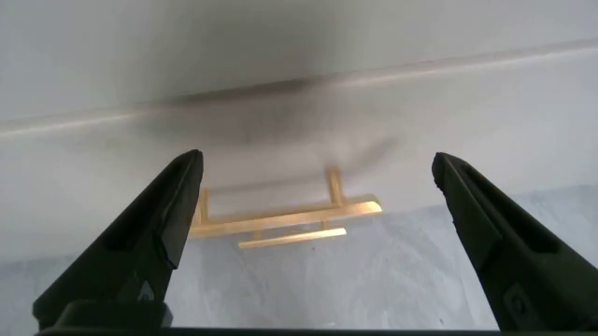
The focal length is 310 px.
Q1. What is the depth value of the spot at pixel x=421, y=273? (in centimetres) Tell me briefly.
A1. Approximately 61.4 centimeters.

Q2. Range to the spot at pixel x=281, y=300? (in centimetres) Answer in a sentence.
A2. Its depth is about 62.2 centimeters.

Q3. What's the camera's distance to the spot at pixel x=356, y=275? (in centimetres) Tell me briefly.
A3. Around 62.3 centimeters.

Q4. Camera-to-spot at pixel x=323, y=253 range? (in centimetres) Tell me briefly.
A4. Close to 64.0 centimeters.

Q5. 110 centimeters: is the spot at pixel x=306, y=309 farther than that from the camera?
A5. no

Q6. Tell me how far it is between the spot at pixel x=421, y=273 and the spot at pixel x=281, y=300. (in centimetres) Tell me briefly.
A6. Looks like 29.0 centimeters.

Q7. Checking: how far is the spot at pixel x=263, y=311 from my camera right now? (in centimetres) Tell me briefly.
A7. Around 62.0 centimeters.

